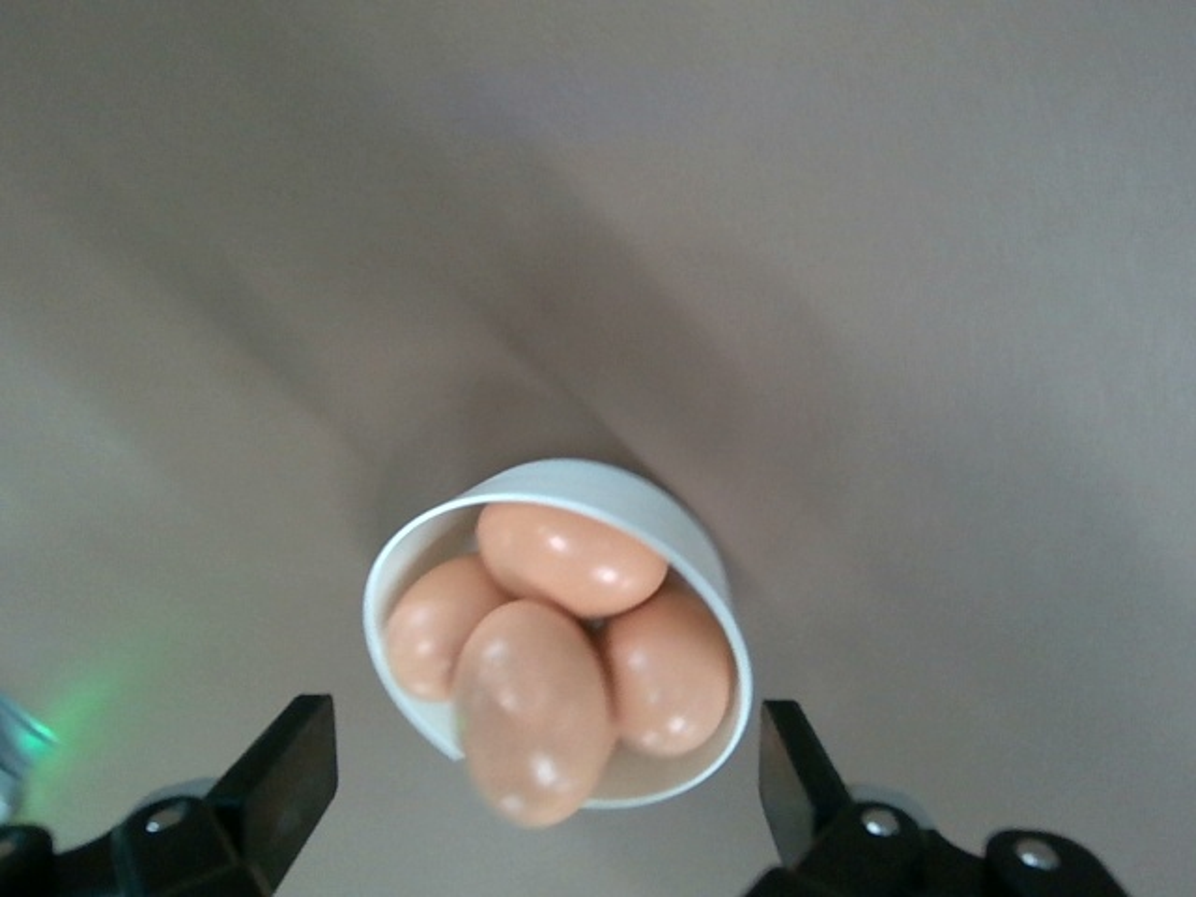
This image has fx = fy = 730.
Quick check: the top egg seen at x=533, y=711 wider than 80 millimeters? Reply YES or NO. NO
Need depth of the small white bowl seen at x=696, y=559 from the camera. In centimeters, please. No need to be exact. 21 centimeters.
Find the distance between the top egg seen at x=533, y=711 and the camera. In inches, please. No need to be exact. It's about 8 inches away.
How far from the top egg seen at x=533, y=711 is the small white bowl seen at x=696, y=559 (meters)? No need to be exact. About 0.06 meters.
